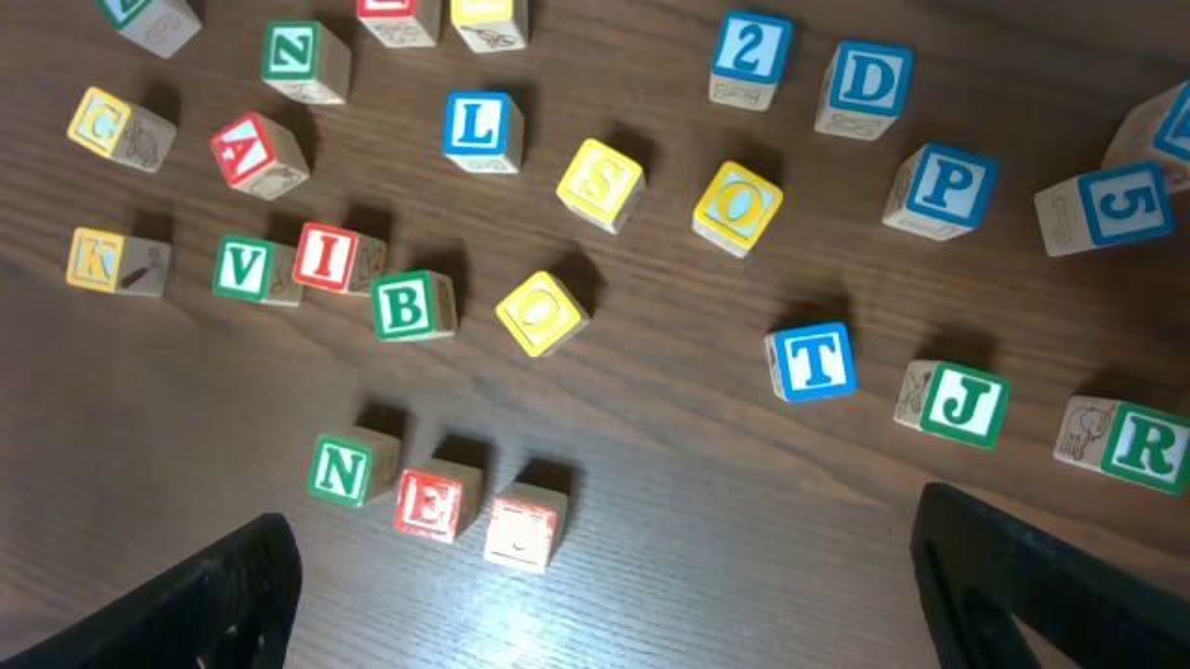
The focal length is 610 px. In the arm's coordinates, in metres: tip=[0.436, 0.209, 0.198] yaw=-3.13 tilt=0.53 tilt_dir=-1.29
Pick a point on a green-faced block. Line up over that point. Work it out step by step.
Green-faced block: at (969, 393)
Going straight down, the gripper lands at: (654, 435)
Gap right in the image ≈ 0.131 m
Gap up in the image ≈ 0.022 m
Image right, in the arm's axes = (cos(yaw), sin(yaw)) = (cos(-3.13), sin(-3.13)) = (-1.000, -0.012)
Image up, in the arm's axes = (-sin(yaw), cos(yaw)) = (0.012, -1.000)
Move = gap right * image right + gap up * image up = 0.131 * (-1.000, -0.012) + 0.022 * (0.012, -1.000) = (-0.131, -0.024) m
Target = tip + move = (0.436, 0.209) + (-0.131, -0.024) = (0.305, 0.185) m
Length of the move = sqrt((-0.131)^2 + (-0.024)^2) = 0.133 m
Lined up before moving (within 0.02 m)? 0.133 >= 0.02, so no
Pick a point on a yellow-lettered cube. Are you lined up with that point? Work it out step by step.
Yellow-lettered cube: at (601, 186)
Going straight down, the gripper lands at: (654, 435)
Gap right in the image ≈ -0.022 m
Gap up in the image ≈ 0.114 m
Image right, in the arm's axes = (cos(yaw), sin(yaw)) = (cos(-3.13), sin(-3.13)) = (-1.000, -0.012)
Image up, in the arm's axes = (-sin(yaw), cos(yaw)) = (0.012, -1.000)
Move = gap right * image right + gap up * image up = -0.022 * (-1.000, -0.012) + 0.114 * (0.012, -1.000) = (0.023, -0.114) m
Target = tip + move = (0.436, 0.209) + (0.023, -0.114) = (0.459, 0.095) m
Length of the move = sqrt(0.023^2 + (-0.114)^2) = 0.116 m
Lined up (within 0.02 m)? 0.116 >= 0.02, so no
